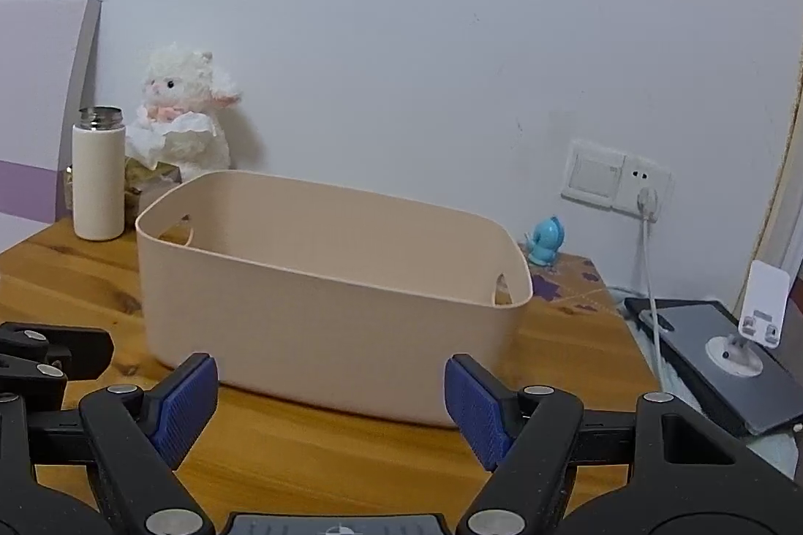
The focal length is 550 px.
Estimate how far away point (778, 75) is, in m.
0.652
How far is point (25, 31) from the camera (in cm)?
78.3
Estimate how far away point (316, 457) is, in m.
0.359
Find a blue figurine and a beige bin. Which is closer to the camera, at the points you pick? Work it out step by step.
Blue figurine: pixel (543, 244), depth ≈ 74.2 cm
Beige bin: pixel (336, 297), depth ≈ 35.0 cm
Compare the depths: 35.0 < 74.2
Closer to the camera: beige bin
